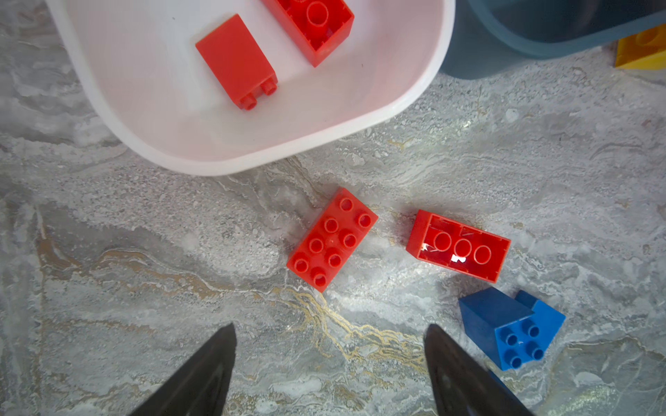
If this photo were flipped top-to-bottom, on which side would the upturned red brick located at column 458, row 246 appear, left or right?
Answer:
right
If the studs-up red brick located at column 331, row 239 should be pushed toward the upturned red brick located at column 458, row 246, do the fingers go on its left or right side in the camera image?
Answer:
left
